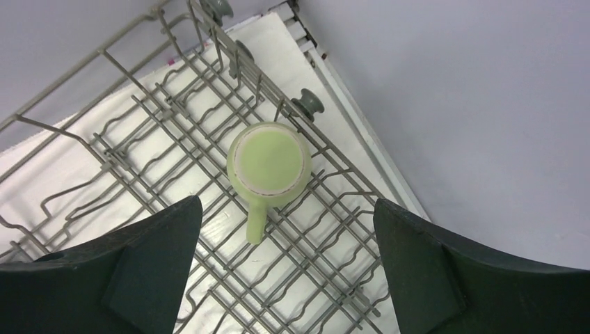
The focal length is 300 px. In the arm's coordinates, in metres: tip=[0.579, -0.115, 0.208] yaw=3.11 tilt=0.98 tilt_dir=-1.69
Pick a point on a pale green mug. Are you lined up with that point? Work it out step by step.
Pale green mug: pixel (269, 156)
Where the gripper would land if lowered straight down: (273, 201)
Gap right in the picture ≈ -0.004 m
Gap up in the picture ≈ 0.034 m
Picture right, in the arm's axes = (cos(yaw), sin(yaw)) = (cos(3.11), sin(3.11)) = (-1.000, 0.032)
Picture up, in the arm's axes = (-sin(yaw), cos(yaw)) = (-0.032, -1.000)
Move = gap right × picture right + gap up × picture up = -0.004 × (-1.000, 0.032) + 0.034 × (-0.032, -1.000) = (0.003, -0.034) m
Goal = tip + move = (0.579, -0.115) + (0.003, -0.034) = (0.582, -0.149) m
Distance to move = √(0.003² + (-0.034)²) = 0.034 m
Lined up (within 0.02 m)? 0.034 ≥ 0.02, so no
